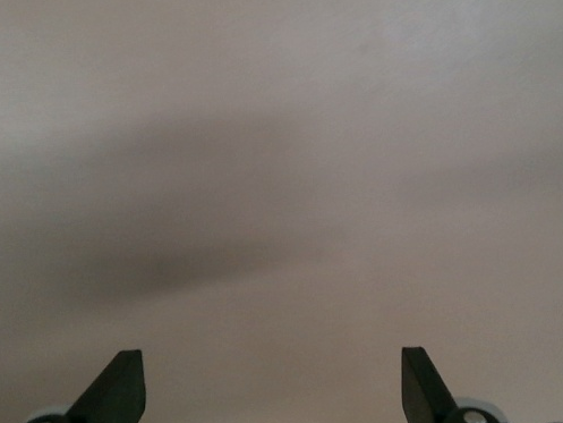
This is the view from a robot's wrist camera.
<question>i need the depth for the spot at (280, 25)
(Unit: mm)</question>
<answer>326</answer>
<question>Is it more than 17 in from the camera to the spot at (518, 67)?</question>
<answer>no</answer>
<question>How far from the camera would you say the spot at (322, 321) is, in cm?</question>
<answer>39.6</answer>
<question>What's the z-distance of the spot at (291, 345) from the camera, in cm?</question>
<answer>40.2</answer>
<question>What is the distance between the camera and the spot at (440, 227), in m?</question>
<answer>0.373</answer>
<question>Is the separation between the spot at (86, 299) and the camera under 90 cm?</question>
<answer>yes</answer>
